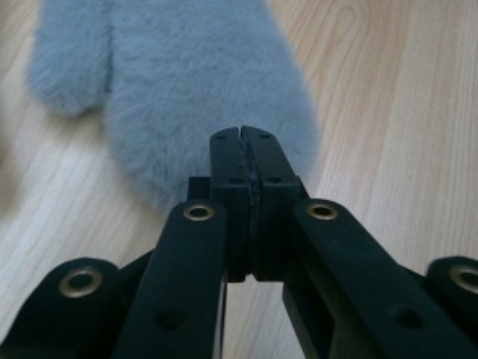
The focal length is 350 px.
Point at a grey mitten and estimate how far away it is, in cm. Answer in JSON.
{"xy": [207, 78], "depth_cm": 13.8}
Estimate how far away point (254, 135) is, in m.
0.103
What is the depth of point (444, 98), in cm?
17.7
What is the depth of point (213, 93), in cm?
13.5
